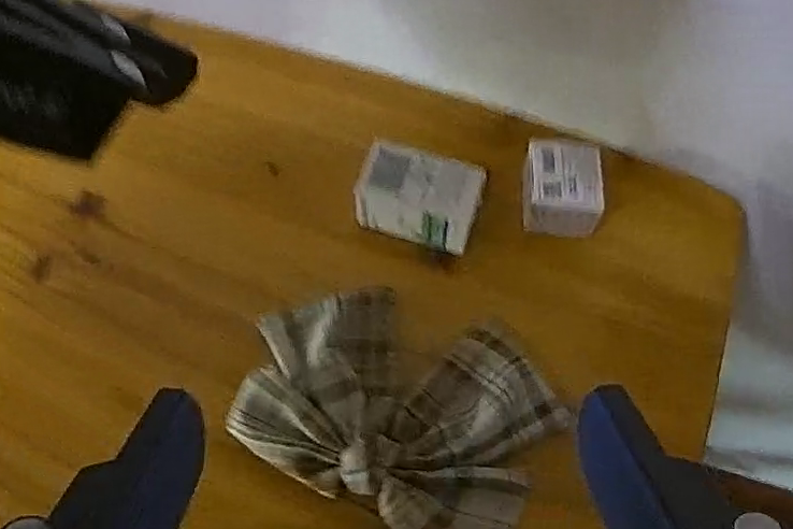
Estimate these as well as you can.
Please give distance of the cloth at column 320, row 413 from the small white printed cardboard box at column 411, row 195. About 12.3 cm apart.
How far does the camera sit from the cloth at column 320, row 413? Roughly 30.2 cm from the viewpoint.
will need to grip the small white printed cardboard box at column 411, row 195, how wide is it Looks like 6.5 cm.
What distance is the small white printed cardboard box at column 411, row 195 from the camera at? Roughly 35.1 cm from the viewpoint.
